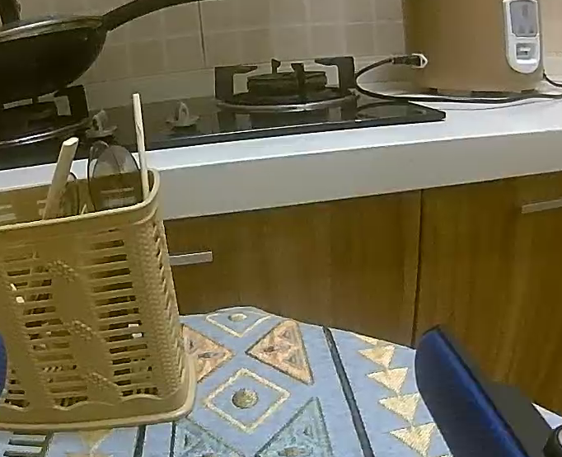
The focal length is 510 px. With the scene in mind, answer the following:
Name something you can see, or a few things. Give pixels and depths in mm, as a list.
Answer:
- white kitchen counter (382, 174): 490 mm
- brown rice cooker (469, 21): 712 mm

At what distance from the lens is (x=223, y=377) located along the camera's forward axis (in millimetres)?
336

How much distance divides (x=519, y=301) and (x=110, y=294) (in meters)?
0.54

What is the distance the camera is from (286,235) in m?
0.51

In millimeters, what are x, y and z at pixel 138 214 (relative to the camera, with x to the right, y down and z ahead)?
(-70, -7, 242)

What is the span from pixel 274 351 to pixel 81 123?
20.02 inches

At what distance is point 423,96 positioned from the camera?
2.594 ft

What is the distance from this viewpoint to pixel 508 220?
55.9cm

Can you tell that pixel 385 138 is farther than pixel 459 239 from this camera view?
No

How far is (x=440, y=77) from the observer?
0.78 meters

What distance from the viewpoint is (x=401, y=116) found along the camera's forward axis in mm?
574

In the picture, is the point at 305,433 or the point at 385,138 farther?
the point at 385,138

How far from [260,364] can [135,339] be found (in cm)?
10.6

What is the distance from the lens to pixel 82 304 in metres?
0.26

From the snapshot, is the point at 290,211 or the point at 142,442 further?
the point at 290,211

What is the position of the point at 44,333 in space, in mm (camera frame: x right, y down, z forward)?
(-131, 61, 259)

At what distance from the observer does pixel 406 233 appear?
54.0cm

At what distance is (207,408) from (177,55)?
0.82 meters
